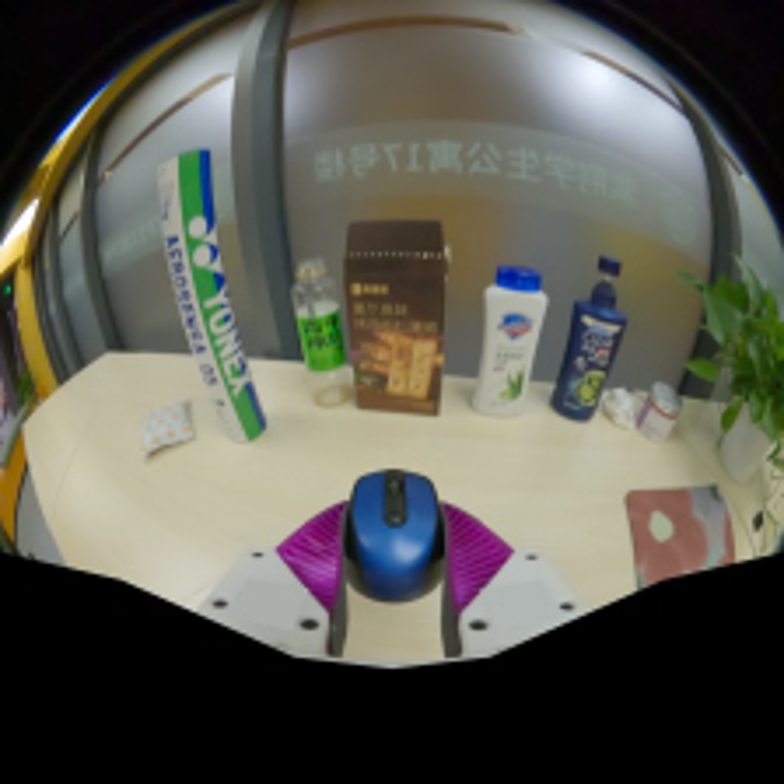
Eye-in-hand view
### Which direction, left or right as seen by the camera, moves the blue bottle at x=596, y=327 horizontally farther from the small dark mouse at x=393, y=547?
right

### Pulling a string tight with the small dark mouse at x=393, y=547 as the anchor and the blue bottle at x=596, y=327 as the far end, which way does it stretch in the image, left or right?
right

